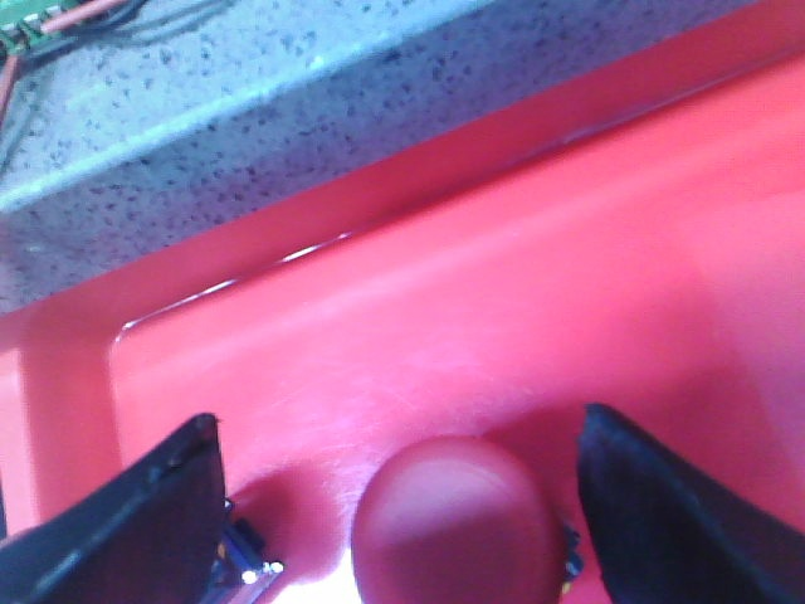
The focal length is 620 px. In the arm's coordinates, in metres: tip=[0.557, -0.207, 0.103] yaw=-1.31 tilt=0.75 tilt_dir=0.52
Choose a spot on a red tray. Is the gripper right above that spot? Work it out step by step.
Red tray: pixel (621, 269)
Spot straight below the gripper: (414, 457)
Gap right in the image ≈ 0.050 m
Gap up in the image ≈ 0.060 m
Image right, in the arm's axes = (cos(yaw), sin(yaw)) = (cos(-1.31), sin(-1.31)) = (0.258, -0.966)
Image up, in the arm's axes = (-sin(yaw), cos(yaw)) = (0.966, 0.258)
Move = gap right × image right + gap up × image up = 0.050 × (0.258, -0.966) + 0.060 × (0.966, 0.258) = (0.071, -0.033) m
Goal = tip + move = (0.557, -0.207) + (0.071, -0.033) = (0.628, -0.240) m
Length of the move = √(0.071² + (-0.033)²) = 0.078 m
Lined up (within 0.02 m)? 0.078 ≥ 0.02, so no
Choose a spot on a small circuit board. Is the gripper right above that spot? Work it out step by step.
Small circuit board: pixel (23, 40)
Spot straight below the gripper: (414, 457)
Gap right in the image ≈ -0.073 m
Gap up in the image ≈ 0.085 m
Image right, in the arm's axes = (cos(yaw), sin(yaw)) = (cos(-1.31), sin(-1.31)) = (0.258, -0.966)
Image up, in the arm's axes = (-sin(yaw), cos(yaw)) = (0.966, 0.258)
Move = gap right × image right + gap up × image up = -0.073 × (0.258, -0.966) + 0.085 × (0.966, 0.258) = (0.063, 0.092) m
Goal = tip + move = (0.557, -0.207) + (0.063, 0.092) = (0.620, -0.115) m
Length of the move = √(0.063² + 0.092²) = 0.112 m
Lined up (within 0.02 m)? 0.112 ≥ 0.02, so no
